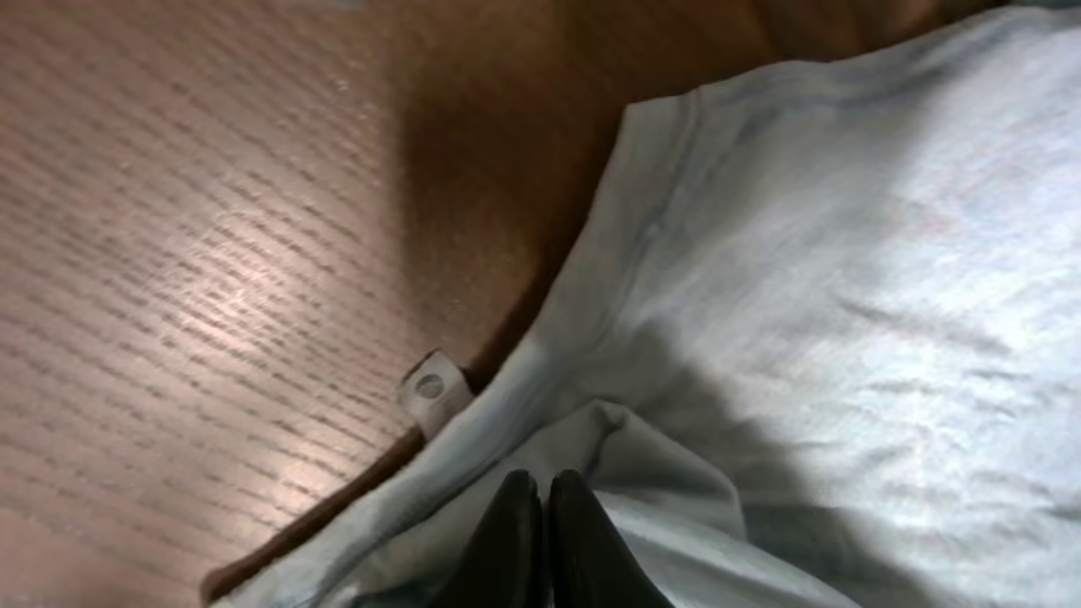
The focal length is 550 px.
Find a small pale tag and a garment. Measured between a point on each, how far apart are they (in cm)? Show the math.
Small pale tag: pixel (433, 394), depth: about 13.0 cm
Garment: pixel (789, 369), depth: about 14.3 cm
Difference in the image plane: about 9.1 cm
Depth difference = 14.3 - 13.0 = 1.3 cm
Distance = sqrt(difference in the image plane^2 + depth difference^2) = sqrt(9.1^2 + 1.3^2) = 9.2 cm
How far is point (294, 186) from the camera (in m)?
0.108
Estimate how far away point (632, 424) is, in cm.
14.1
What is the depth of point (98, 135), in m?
0.098
